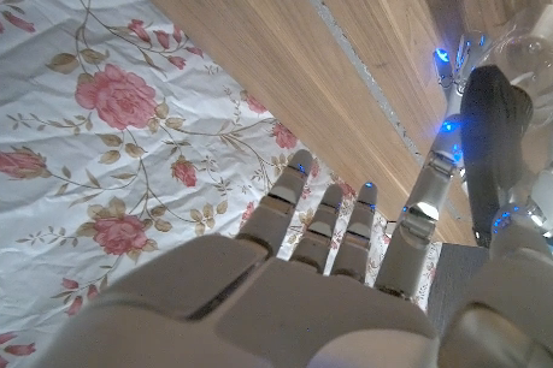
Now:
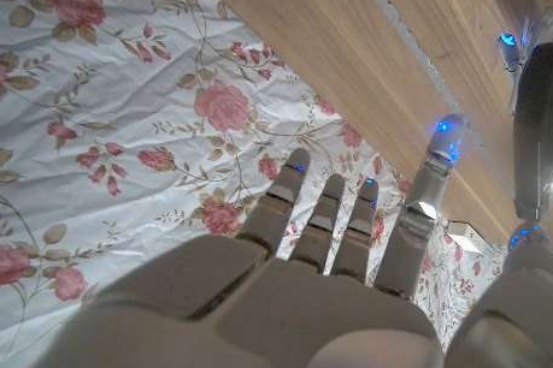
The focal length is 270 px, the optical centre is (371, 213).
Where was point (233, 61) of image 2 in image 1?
[131, 43]
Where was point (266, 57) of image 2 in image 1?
[179, 42]
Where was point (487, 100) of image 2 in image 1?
[421, 111]
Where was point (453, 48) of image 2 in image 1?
[389, 59]
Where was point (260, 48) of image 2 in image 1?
[170, 31]
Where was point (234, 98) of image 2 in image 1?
[135, 88]
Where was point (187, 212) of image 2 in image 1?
[70, 229]
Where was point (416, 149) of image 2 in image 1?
[354, 152]
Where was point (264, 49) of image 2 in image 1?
[175, 33]
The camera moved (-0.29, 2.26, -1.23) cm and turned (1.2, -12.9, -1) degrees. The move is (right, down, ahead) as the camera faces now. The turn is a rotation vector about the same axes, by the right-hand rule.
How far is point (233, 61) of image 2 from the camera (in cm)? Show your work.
Same point in image 1: (131, 43)
Lens distortion: small, but non-square pixels can throw off triangulation
Depth: about 46.9 cm
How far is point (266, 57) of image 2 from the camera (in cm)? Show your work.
Same point in image 1: (179, 42)
Lens distortion: small, but non-square pixels can throw off triangulation
Depth: about 50.6 cm
